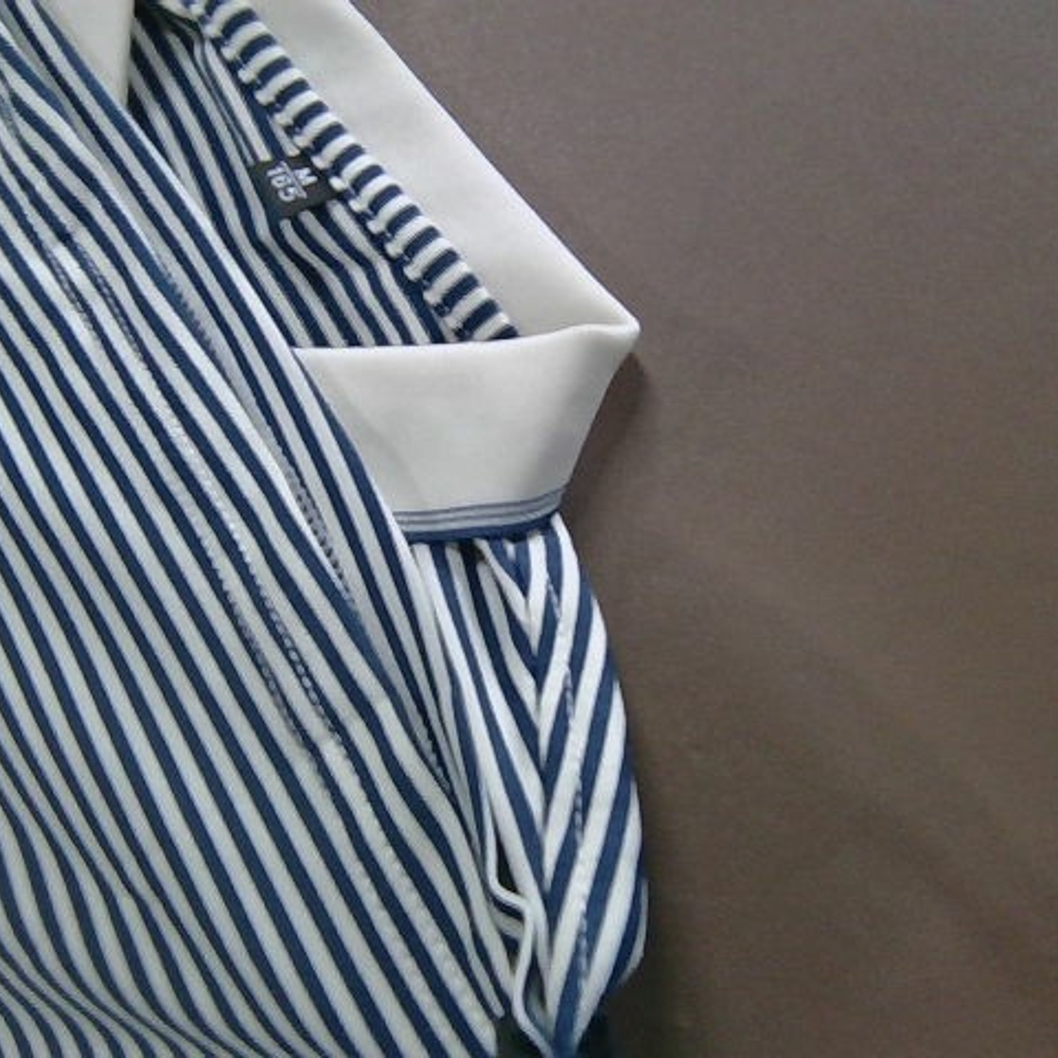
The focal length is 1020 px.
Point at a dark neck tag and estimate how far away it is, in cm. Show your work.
Pixel: (294, 186)
Endpoints: (260, 196), (315, 172)
Size in pixels = sqrt((315 - 260)^2 + (196 - 172)^2) = 60 px
True size: about 1.3 cm
Depth = focal length * true size / size in pixels = 1020 * 1.3 / 60 = 22.1 cm
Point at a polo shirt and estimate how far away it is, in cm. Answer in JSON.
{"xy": [195, 715], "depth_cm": 20.0}
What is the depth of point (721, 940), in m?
0.193
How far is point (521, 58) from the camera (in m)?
0.227
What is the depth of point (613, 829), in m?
0.182
